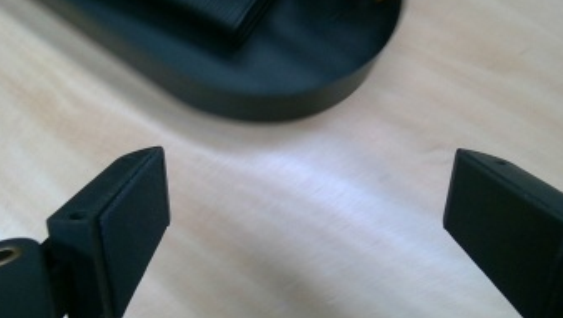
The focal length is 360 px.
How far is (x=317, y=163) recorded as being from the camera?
0.582 ft

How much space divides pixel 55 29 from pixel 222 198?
0.127 m

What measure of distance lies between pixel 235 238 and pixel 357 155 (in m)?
0.072

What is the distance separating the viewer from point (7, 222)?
0.149 m

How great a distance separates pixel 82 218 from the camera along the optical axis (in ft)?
0.210

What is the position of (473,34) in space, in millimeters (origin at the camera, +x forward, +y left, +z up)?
(225, -120, 78)

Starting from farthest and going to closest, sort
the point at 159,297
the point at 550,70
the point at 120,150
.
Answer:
the point at 550,70 > the point at 120,150 > the point at 159,297

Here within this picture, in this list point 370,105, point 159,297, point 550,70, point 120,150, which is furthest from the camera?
point 550,70

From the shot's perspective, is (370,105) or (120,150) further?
(370,105)

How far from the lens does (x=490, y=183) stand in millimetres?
83

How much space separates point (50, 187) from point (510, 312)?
0.212 metres

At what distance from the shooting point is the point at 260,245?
160 mm

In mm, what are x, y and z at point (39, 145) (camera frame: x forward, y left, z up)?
(162, 111, 6)

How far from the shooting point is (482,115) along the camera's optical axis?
20.2cm

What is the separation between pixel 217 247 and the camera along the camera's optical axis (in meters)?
0.157

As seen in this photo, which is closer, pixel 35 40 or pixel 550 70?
pixel 35 40

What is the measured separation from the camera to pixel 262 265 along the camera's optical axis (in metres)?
0.157

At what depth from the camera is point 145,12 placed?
192 millimetres

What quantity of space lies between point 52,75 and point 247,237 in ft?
0.410

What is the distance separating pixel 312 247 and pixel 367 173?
0.046 metres

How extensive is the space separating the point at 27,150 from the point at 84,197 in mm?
117

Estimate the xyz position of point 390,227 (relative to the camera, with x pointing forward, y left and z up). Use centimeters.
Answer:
(17.1, -5.1, -3.2)

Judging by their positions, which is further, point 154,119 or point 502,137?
point 502,137
